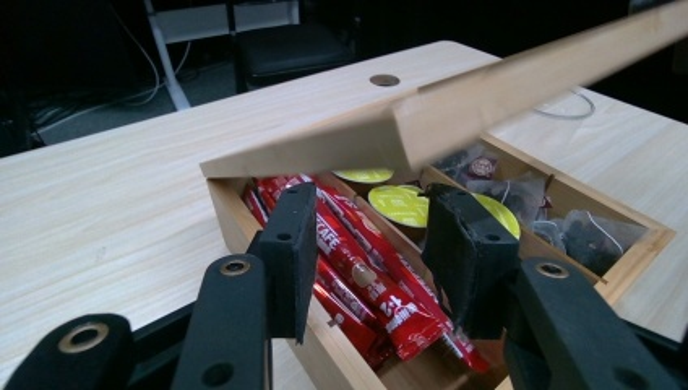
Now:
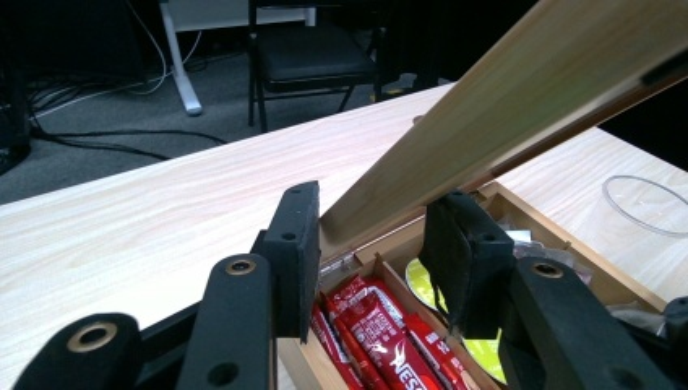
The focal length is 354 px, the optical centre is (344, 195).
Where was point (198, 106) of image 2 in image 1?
hidden
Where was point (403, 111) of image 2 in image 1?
[361, 73]
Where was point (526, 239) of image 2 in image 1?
hidden
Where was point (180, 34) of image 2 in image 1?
[170, 46]
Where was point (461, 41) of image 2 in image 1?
[438, 28]
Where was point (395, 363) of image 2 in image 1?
hidden
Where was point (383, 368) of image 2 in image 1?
hidden
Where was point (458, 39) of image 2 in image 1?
[435, 27]
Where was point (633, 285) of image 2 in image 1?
[530, 159]
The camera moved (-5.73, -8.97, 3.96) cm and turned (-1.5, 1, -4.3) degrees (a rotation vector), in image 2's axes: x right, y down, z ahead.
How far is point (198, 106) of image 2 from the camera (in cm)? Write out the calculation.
Same point in image 1: hidden, so can't triangulate
Depth ≈ 166.1 cm
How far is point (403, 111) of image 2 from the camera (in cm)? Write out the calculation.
Same point in image 1: (361, 73)
Lens distortion: small
Without the rotation = (361, 73) rotated by (1.5, -1, 4.3) degrees = (364, 64)
Disparity in y = 64 − 111 = -47 px
Pixels from centre = 64 − 195 = -131 px
Depth = (focal length × move down − pixels from centre × move ahead) ÷ disparity = (354 × (-8.97) − (-131) × 3.96) ÷ (-47) = (-3175.38 − (-518.76)) ÷ (-47) = -2656.62 ÷ (-47) = 56.5 cm
